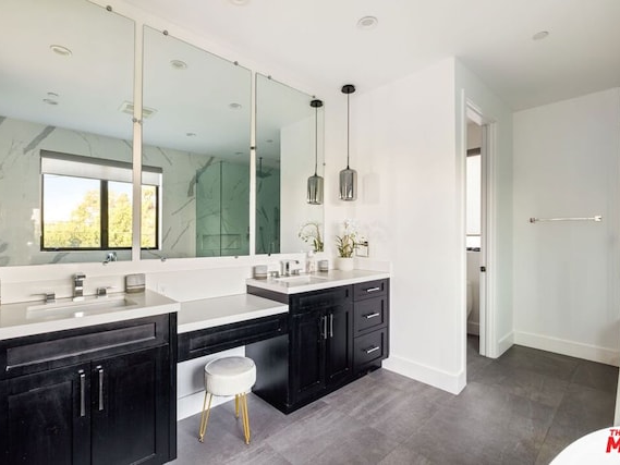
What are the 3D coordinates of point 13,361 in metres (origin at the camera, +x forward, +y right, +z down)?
(1.28, -1.18, 0.51)

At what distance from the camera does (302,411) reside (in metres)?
2.33

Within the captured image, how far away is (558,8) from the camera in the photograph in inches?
80.9

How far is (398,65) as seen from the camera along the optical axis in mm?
2780

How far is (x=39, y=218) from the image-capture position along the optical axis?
5.81ft

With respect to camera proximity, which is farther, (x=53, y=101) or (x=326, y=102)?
(x=326, y=102)

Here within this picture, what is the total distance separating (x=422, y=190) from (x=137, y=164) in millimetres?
2250

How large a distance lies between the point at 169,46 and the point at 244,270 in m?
1.71

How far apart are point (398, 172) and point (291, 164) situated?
1.01 metres

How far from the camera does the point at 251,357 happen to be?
2558 millimetres

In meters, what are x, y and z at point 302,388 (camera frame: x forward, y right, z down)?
(2.32, -0.06, 1.12)

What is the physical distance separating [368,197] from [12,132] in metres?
2.67

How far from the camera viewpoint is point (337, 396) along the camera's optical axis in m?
2.54

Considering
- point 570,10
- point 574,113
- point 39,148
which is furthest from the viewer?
point 574,113

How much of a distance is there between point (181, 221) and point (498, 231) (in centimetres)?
314

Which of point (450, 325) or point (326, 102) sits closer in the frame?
point (450, 325)

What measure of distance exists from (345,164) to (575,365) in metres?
3.00

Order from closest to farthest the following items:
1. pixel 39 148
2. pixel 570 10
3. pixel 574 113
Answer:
pixel 39 148 → pixel 570 10 → pixel 574 113

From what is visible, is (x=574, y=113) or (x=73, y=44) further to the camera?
(x=574, y=113)

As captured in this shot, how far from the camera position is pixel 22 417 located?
1.29m

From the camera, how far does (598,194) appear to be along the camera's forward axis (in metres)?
3.26

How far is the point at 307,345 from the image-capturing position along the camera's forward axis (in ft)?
7.73

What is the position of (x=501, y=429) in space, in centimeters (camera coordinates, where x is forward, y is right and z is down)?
(212, 126, 129)
